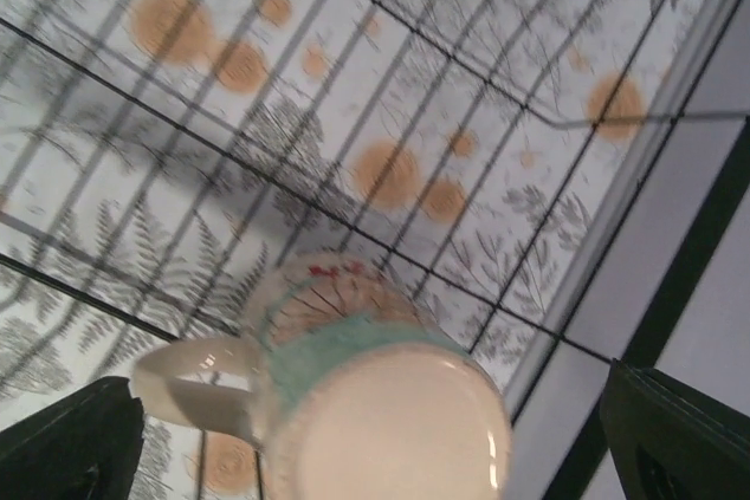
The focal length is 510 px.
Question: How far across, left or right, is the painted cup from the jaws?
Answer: Left by 4 millimeters

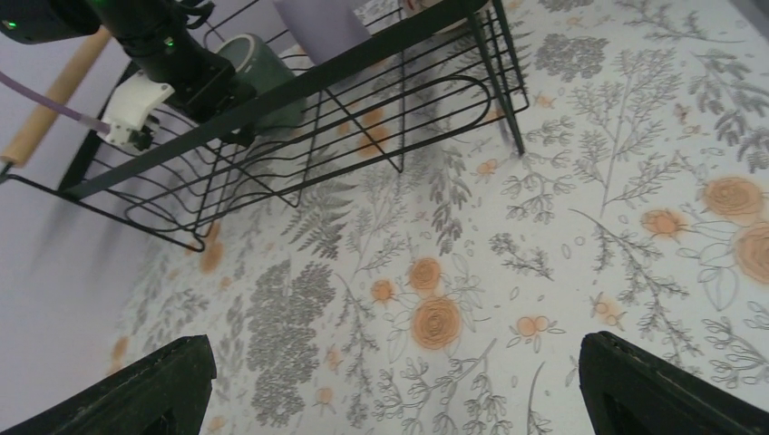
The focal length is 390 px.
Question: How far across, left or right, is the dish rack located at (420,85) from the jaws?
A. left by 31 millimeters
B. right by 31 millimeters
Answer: B

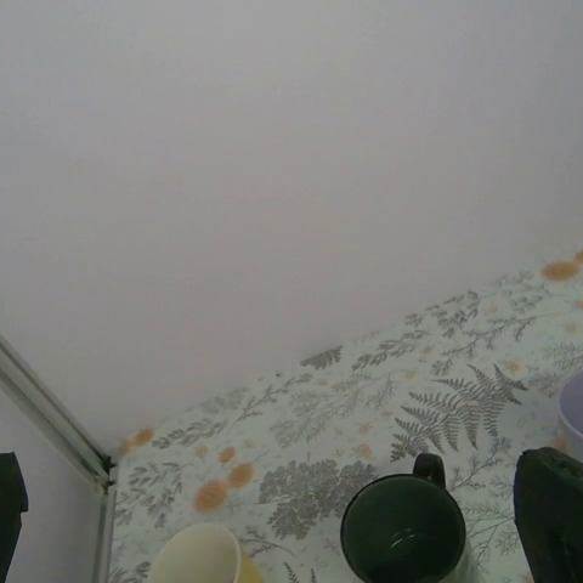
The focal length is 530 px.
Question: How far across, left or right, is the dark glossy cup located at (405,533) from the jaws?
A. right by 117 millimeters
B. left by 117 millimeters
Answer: A

